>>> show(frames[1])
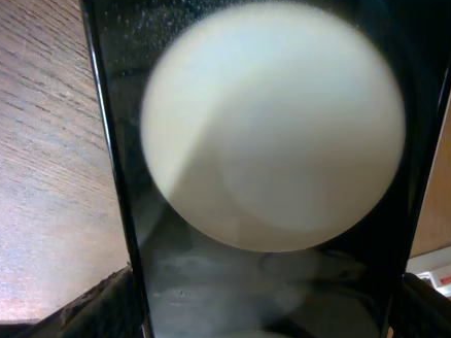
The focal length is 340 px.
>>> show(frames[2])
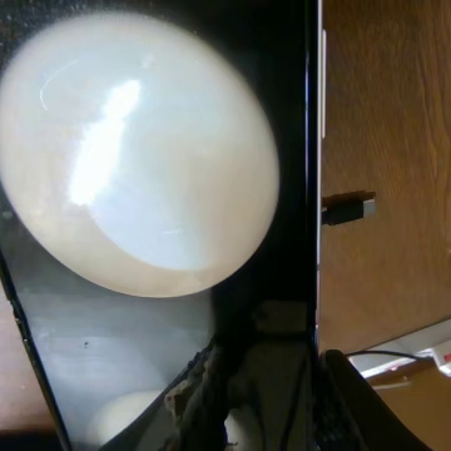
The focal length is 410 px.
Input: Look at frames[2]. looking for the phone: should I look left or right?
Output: left
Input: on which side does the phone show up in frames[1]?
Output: right
